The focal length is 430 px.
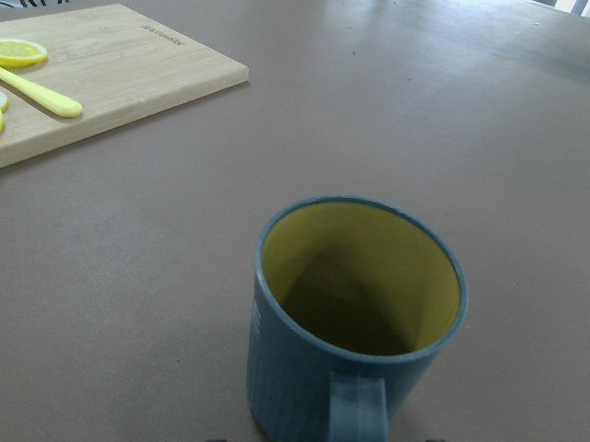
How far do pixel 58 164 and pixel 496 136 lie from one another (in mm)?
431

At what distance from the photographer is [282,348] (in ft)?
0.48

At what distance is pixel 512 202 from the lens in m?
0.38

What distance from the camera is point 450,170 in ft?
1.32

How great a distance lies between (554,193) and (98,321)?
395mm

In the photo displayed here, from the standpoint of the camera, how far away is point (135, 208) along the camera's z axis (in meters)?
0.30

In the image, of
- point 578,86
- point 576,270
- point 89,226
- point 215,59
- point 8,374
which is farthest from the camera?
point 578,86

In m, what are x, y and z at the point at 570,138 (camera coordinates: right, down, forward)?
(0.318, -0.098, 0.494)

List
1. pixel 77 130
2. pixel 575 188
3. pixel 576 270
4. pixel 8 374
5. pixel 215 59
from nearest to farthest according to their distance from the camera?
pixel 8 374 < pixel 576 270 < pixel 77 130 < pixel 575 188 < pixel 215 59

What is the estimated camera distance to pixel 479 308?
0.28 m

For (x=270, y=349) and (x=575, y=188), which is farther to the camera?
(x=575, y=188)

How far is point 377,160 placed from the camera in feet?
1.31

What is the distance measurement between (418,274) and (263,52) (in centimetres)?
45.3

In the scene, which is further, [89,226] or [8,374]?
[89,226]

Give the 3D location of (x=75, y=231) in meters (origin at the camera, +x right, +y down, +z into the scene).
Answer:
(-0.144, 0.005, 0.281)

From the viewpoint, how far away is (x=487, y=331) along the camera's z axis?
268 millimetres

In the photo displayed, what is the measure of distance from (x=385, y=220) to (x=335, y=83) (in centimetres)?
36.6

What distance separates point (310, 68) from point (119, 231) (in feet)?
1.15

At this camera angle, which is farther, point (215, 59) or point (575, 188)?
point (215, 59)

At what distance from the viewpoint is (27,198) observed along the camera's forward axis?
0.975ft

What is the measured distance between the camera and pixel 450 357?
24.9 cm

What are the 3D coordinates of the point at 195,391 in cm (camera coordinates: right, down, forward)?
(-4.9, 8.4, 21.3)

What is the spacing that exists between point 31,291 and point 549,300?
1.080ft
